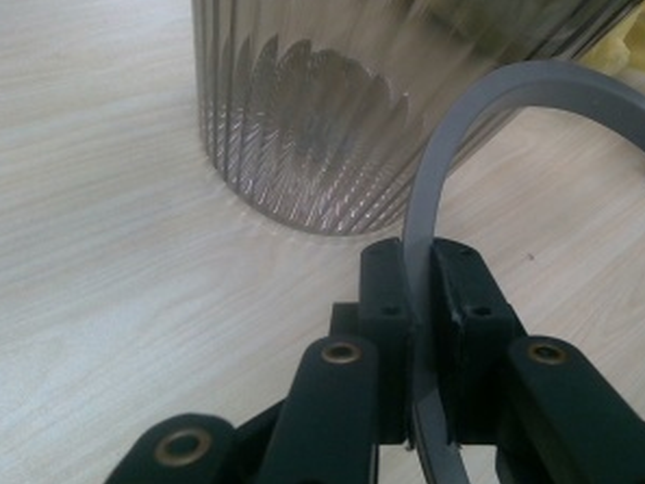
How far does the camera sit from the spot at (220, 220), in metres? Maybe 0.298 m.
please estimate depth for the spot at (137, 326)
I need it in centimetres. About 26.1 cm from the camera.
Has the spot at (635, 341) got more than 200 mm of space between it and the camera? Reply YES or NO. YES
